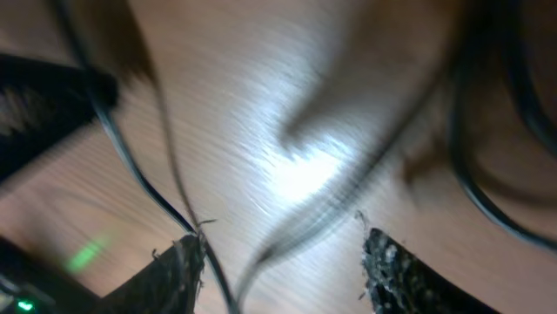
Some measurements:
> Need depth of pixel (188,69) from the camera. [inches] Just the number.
4.6
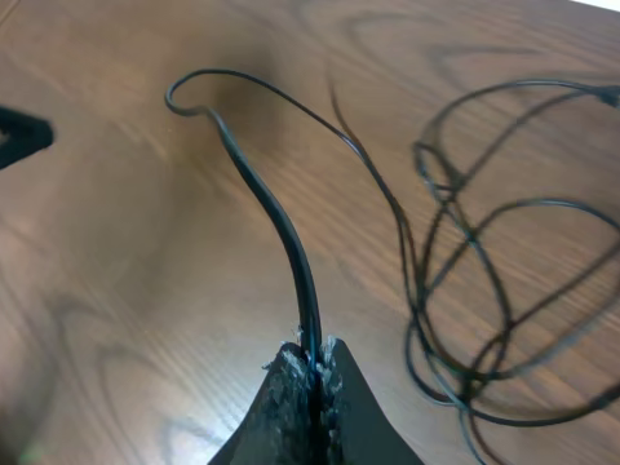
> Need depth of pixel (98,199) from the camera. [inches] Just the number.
20.6
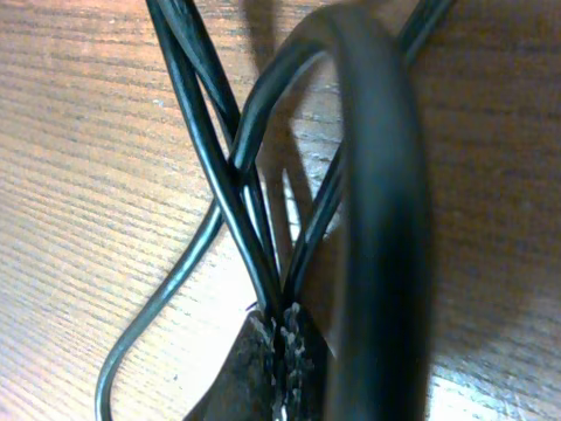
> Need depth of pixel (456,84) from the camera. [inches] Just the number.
2.7
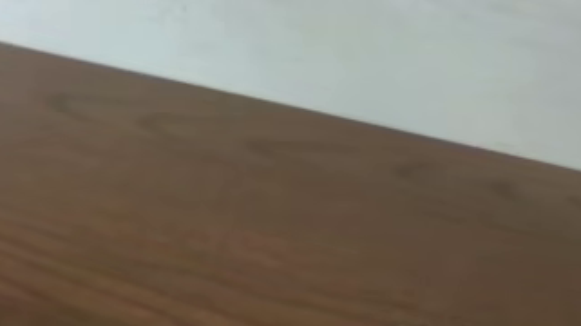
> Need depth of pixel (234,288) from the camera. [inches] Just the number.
14.5
